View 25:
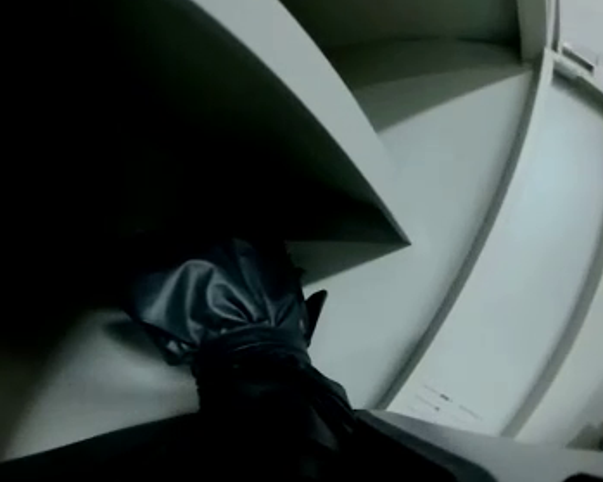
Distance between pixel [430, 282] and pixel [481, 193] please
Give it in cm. I get 8.2 cm.
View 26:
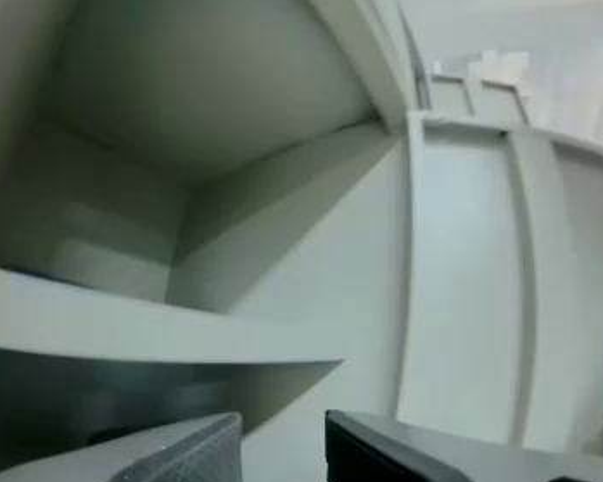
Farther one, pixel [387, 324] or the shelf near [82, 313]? Pixel [387, 324] is the farther one.
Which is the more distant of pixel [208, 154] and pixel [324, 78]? Pixel [208, 154], I'd say.
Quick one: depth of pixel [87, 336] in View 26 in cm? Depth: 6.2 cm.
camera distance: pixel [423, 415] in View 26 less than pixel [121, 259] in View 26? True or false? true
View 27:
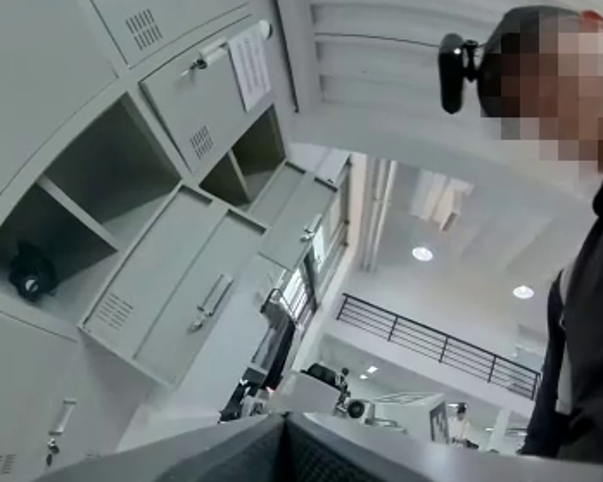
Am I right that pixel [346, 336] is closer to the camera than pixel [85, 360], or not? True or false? false
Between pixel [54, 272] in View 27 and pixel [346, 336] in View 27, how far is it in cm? Approximately 561.4 cm.
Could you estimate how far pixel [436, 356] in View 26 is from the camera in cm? Approximately 17.4 cm.
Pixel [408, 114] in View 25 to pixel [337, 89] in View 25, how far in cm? It comes to 19.7 cm.
